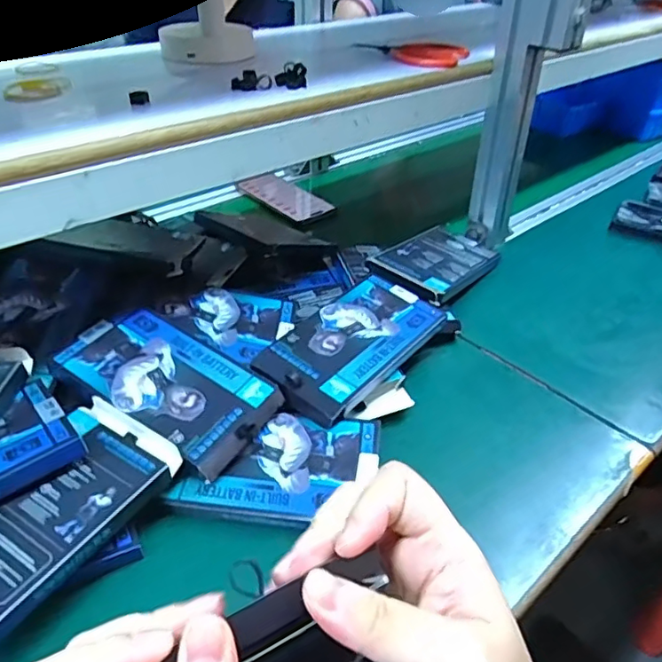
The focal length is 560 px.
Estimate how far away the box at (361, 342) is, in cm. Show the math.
Opposite edges: (290, 408), (415, 294)
Physical span parallel to the image plane ~ 15.8 cm
Apparent span = sqrt((415 - 290)**2 + (408 - 294)**2) = 169 px
Depth = focal length * physical span / apparent span = 560 * 15.8 / 169 = 52.4 cm
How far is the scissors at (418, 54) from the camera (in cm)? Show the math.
Opposite edges: (355, 46), (464, 47)
Physical span parallel to the image plane ~ 12.5 cm
Apparent span = sqrt((464 - 355)**2 + (47 - 46)**2) = 109 px
Depth = focal length * physical span / apparent span = 560 * 12.5 / 109 = 64.2 cm
